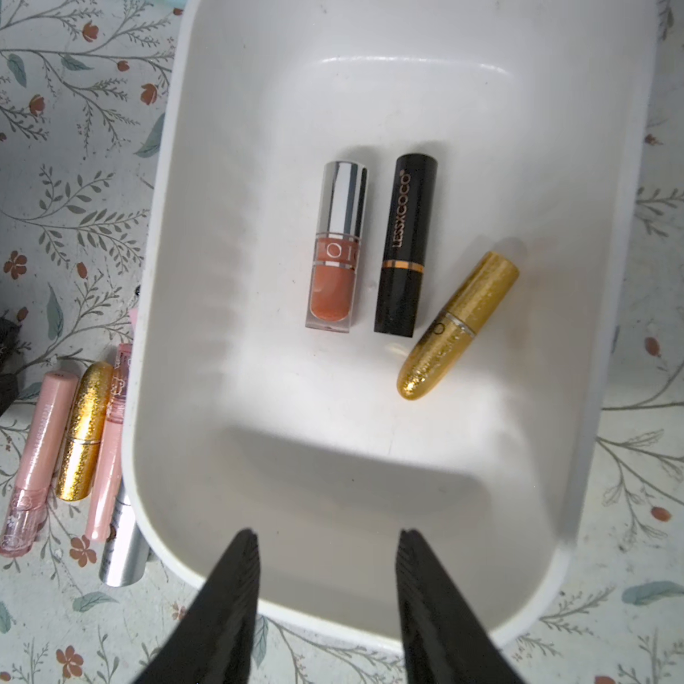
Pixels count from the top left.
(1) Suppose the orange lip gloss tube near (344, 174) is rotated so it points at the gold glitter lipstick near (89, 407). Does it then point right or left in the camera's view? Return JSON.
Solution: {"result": "left"}
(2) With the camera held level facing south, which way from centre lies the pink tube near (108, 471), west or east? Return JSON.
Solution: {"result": "east"}
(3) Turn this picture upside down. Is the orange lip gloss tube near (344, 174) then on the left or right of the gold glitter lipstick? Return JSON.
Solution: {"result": "left"}
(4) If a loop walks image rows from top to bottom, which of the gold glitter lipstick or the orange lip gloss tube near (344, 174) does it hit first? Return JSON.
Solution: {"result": "the orange lip gloss tube"}
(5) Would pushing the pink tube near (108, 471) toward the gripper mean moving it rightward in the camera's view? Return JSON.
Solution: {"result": "yes"}
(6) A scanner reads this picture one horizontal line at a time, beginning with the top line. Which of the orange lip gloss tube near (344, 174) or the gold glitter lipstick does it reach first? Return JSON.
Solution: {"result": "the orange lip gloss tube"}
